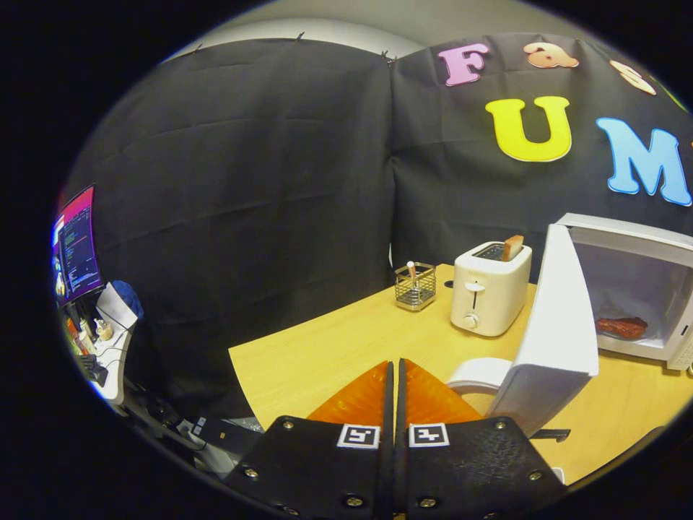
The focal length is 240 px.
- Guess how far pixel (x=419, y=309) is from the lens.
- Roughly 51.7 cm.
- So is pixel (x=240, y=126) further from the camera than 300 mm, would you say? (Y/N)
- Y
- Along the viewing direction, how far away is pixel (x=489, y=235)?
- Close to 71.5 cm.
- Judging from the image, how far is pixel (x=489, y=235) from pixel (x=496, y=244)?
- It's about 31.7 cm.
